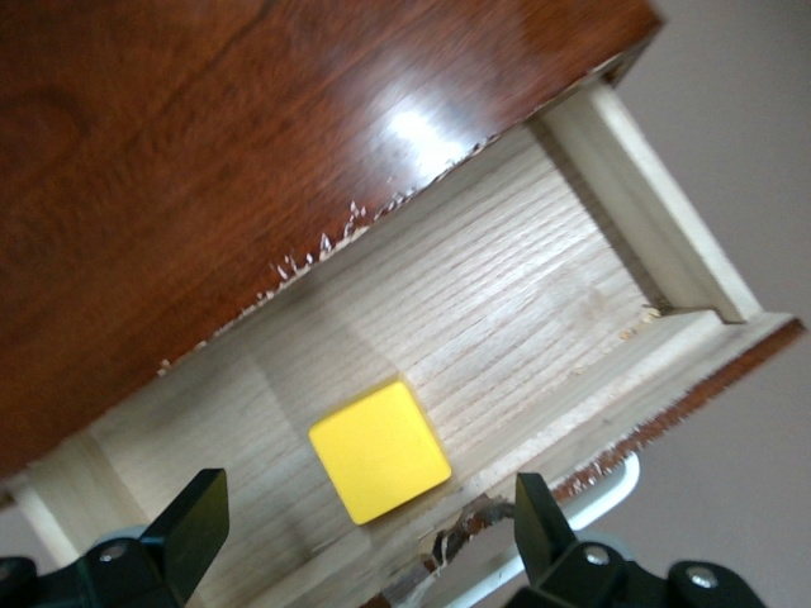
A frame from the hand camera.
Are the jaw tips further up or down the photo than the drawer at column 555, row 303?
down
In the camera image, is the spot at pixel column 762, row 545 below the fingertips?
yes
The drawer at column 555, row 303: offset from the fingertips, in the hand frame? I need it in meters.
0.093 to the right, then 0.048 up, then 0.113 forward
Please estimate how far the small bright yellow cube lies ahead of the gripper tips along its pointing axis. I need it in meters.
0.054
